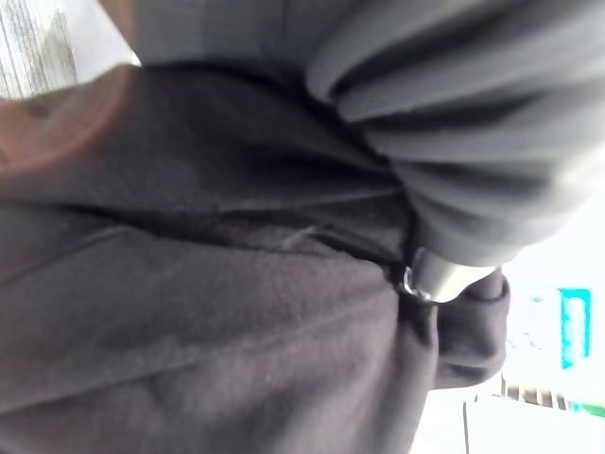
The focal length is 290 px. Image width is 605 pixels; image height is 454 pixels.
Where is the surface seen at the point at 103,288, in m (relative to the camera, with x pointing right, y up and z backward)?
(-0.052, -0.011, -0.075)

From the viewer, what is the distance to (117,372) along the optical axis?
69 mm

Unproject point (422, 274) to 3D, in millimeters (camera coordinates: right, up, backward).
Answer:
(31, -8, -82)

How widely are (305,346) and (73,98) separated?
91mm

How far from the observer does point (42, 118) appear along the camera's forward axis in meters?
0.082

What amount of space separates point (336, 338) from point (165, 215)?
2.30 inches

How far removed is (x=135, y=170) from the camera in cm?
7.7

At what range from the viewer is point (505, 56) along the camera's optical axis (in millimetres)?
37

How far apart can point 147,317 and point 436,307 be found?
0.087m

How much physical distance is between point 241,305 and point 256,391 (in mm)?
22

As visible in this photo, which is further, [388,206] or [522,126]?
[388,206]

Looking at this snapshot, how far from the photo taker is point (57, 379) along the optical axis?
0.067m

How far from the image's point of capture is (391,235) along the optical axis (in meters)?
0.082

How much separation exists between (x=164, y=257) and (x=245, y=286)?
0.077ft

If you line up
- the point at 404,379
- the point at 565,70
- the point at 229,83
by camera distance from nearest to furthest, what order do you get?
the point at 565,70, the point at 229,83, the point at 404,379

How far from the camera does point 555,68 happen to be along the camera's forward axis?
0.037 metres

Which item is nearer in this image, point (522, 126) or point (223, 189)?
point (522, 126)

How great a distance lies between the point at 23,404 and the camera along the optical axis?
0.216ft

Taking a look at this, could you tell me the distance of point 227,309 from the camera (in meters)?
0.077

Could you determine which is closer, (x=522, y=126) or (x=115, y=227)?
(x=522, y=126)

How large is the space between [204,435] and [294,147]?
74 millimetres

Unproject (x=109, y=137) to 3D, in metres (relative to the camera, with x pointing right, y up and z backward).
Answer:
(-0.052, 0.028, -0.076)

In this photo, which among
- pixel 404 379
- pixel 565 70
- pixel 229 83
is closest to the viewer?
pixel 565 70
